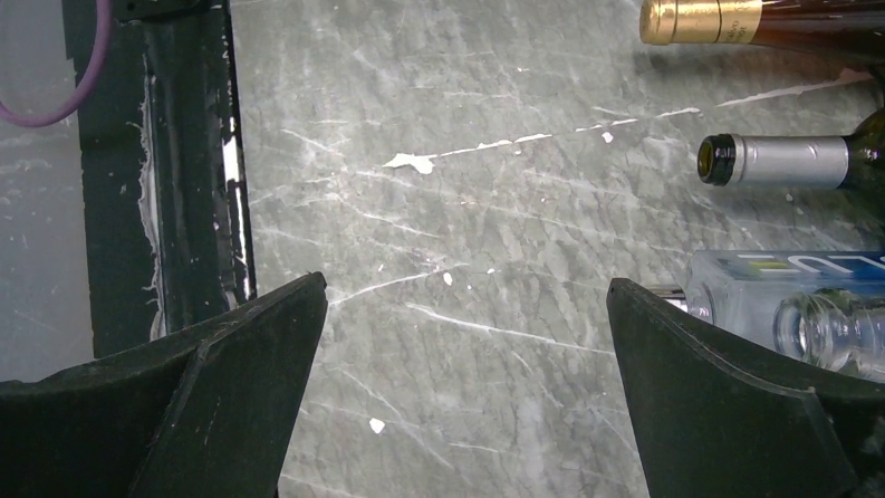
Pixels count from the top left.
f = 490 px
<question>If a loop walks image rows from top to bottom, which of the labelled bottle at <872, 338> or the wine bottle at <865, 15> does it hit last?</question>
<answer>the labelled bottle</answer>
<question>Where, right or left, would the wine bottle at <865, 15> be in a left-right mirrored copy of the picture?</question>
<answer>left</answer>
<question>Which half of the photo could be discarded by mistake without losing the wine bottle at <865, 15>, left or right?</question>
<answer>left</answer>
